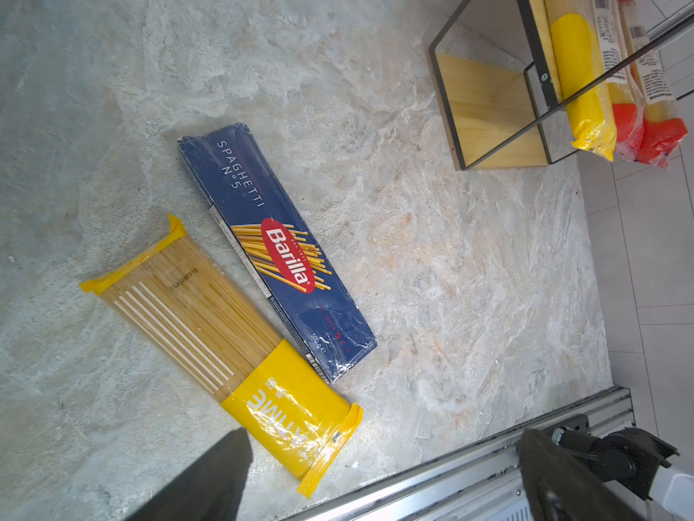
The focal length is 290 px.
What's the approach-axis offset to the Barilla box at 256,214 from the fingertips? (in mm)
227 millimetres
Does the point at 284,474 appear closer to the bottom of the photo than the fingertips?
yes
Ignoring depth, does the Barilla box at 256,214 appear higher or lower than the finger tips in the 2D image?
higher
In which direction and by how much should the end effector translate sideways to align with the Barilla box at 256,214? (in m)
0.134 metres to the left
